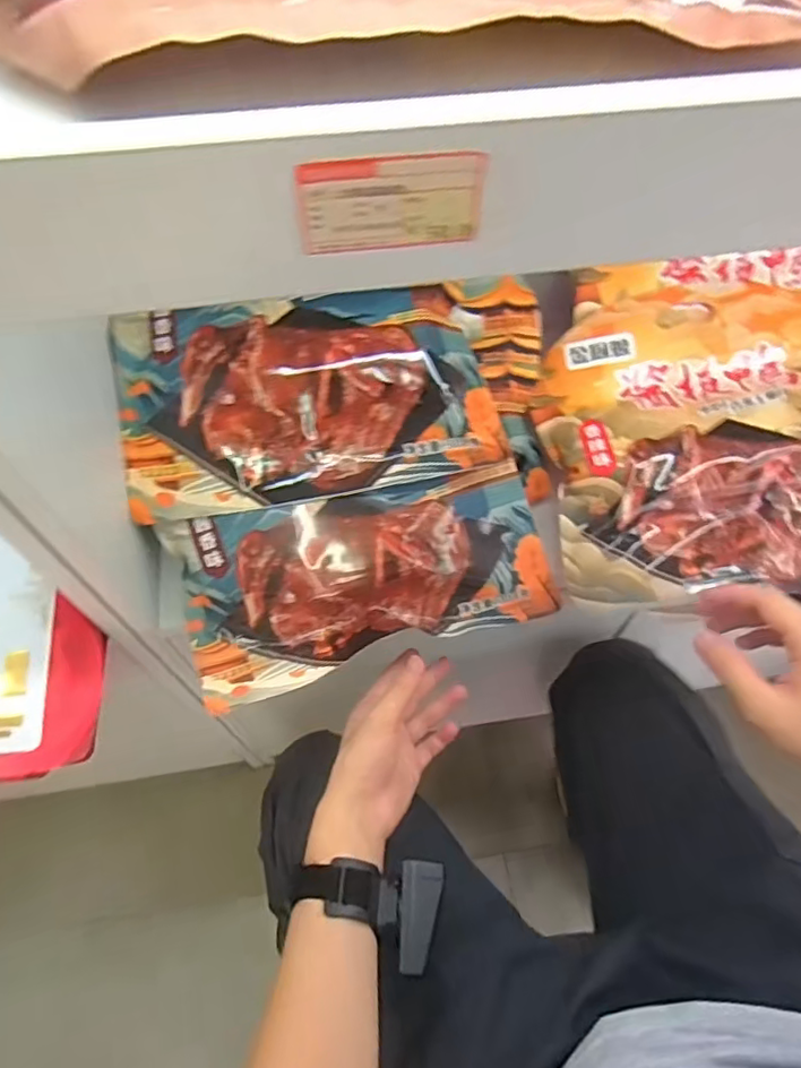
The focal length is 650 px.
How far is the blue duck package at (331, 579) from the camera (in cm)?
54.7
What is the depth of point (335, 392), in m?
0.523
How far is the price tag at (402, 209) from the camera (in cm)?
25.5
